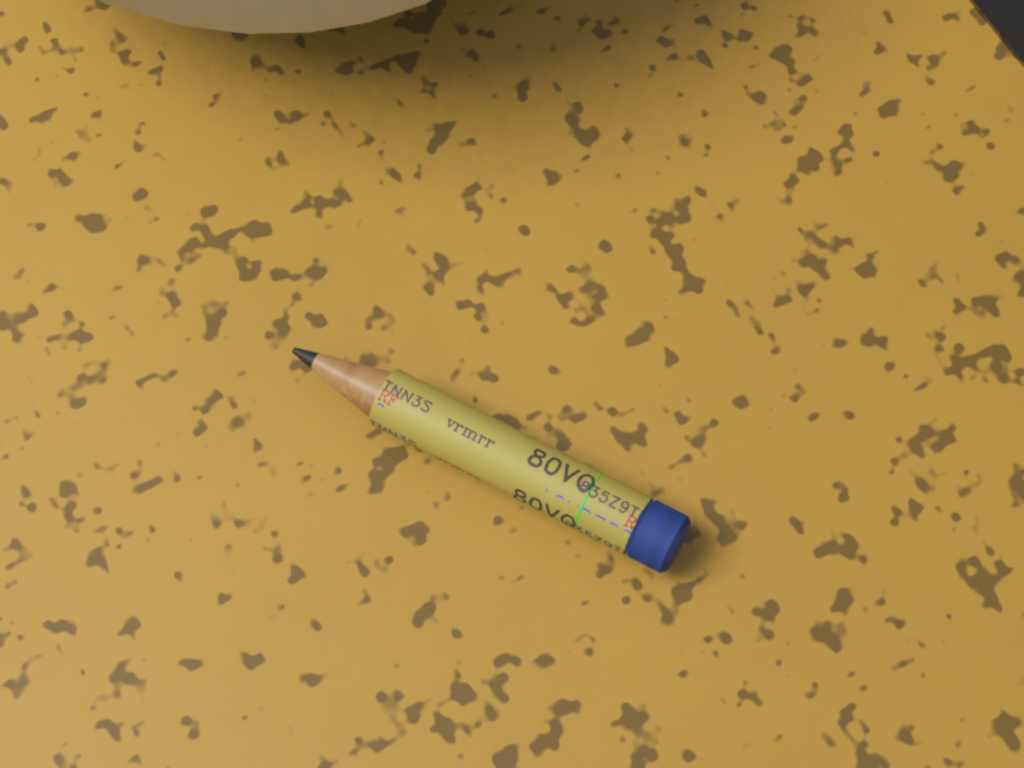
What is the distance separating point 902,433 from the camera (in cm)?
48.2

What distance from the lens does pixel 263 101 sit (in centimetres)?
52.0

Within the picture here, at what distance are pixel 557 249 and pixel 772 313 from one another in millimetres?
53

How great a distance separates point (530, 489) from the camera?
46.3 centimetres

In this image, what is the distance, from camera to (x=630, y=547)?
18.07 inches

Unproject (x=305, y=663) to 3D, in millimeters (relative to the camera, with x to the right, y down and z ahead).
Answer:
(-45, 61, 458)

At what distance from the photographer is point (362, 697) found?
455 millimetres

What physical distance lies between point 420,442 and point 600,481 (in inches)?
1.65

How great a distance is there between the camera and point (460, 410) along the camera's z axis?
469mm

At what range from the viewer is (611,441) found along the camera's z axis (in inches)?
18.93

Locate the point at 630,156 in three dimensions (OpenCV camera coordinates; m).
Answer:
(0.029, -0.056, 0.513)

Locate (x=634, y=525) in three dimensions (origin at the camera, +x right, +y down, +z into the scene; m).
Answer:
(0.027, 0.031, 0.458)

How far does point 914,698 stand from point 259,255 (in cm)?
18.4

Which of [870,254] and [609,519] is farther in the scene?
[870,254]

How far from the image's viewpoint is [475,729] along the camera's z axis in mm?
452

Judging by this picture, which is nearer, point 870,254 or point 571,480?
point 571,480

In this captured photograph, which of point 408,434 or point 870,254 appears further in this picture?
point 870,254

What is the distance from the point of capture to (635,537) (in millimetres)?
458

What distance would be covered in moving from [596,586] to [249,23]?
0.15 m

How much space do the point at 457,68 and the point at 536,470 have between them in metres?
0.12

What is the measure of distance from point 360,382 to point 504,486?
0.04 m
